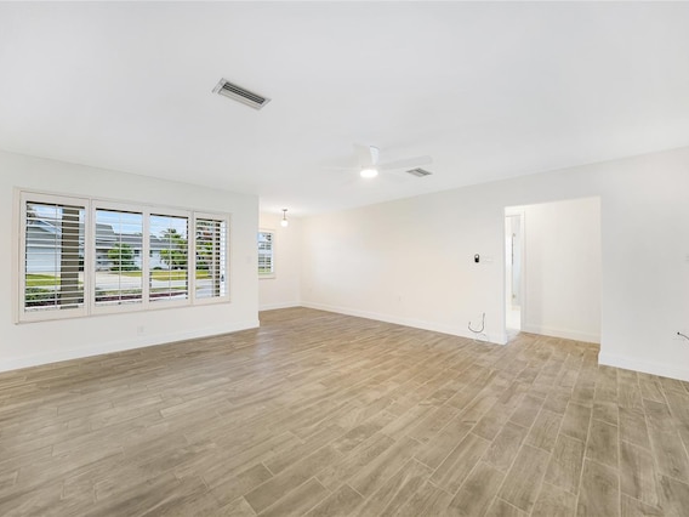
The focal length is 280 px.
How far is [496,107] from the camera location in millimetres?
2403

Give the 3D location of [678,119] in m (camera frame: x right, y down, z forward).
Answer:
(3.13, -1.30, 2.67)

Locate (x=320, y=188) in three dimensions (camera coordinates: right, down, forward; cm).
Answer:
(-44, -127, 510)

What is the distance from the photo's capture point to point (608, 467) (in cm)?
191

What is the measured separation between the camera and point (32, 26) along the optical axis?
157 cm

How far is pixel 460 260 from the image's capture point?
5.14 metres

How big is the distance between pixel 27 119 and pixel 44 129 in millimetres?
198

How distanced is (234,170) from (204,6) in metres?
2.80

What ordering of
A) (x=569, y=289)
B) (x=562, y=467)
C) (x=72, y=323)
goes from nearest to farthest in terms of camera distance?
(x=562, y=467) → (x=72, y=323) → (x=569, y=289)

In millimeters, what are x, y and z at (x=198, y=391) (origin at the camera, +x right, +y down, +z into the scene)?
(-1540, 1397, 2922)

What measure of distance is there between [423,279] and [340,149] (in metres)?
3.37

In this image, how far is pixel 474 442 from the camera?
215cm

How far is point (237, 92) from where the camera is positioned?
7.16 ft

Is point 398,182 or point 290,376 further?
point 398,182

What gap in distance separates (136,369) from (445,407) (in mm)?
3657

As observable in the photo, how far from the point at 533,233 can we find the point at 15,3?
6.67 metres

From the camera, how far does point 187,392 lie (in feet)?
9.49

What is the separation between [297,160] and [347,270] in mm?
3982

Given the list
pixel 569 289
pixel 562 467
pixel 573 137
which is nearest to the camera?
pixel 562 467

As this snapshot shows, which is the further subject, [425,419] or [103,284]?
[103,284]

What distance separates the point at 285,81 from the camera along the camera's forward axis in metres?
2.05

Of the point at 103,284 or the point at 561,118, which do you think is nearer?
the point at 561,118

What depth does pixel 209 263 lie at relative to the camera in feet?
16.8
